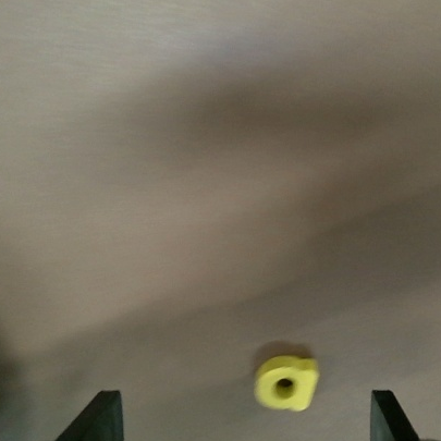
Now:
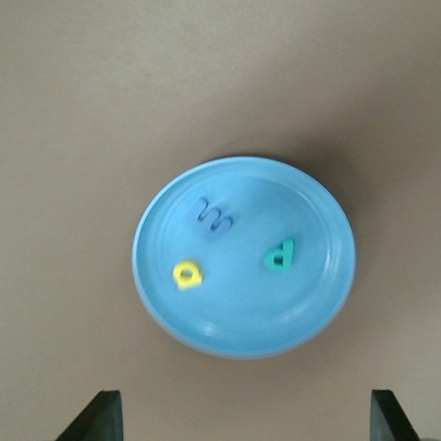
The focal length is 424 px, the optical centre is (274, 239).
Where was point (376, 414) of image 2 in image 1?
on the gripper
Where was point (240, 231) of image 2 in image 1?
out of view
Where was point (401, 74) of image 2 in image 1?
[138, 71]
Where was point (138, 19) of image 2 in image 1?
out of view
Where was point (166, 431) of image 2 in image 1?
out of view
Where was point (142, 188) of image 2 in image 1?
out of view
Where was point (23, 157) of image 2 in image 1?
out of view
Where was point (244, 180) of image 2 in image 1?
out of view
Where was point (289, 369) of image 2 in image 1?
out of view
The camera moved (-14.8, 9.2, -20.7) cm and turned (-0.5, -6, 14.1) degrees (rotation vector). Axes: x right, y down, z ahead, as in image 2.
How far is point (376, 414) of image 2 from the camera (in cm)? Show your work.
Match in image 1: it moves with the camera, so can't triangulate
Depth ≈ 14.1 cm
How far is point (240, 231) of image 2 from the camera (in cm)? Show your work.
Match in image 1: out of view, so can't triangulate
Depth ≈ 38.6 cm
